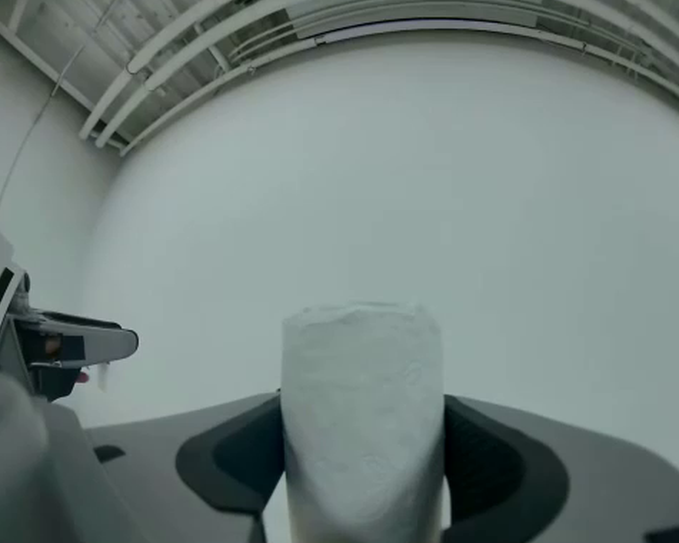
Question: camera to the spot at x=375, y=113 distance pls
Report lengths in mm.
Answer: 566 mm.

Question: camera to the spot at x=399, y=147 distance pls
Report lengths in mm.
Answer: 480 mm.

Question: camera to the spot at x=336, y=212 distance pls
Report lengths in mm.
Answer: 471 mm.

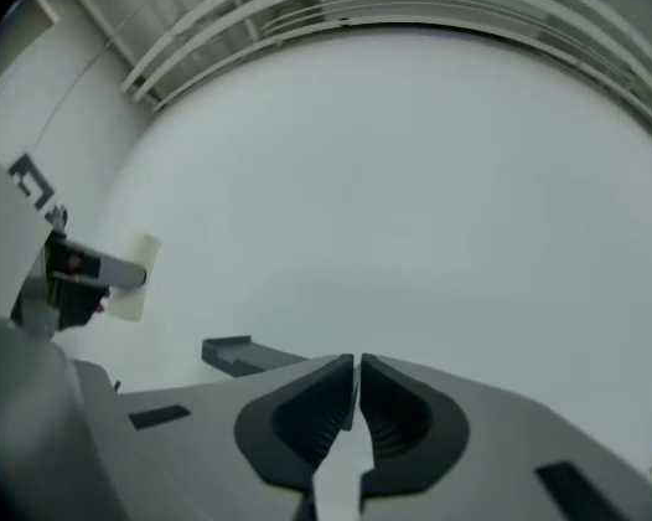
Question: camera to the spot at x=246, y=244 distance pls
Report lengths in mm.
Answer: 314 mm.

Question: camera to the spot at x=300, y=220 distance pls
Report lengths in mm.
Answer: 289 mm.

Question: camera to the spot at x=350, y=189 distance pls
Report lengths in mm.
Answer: 276 mm.

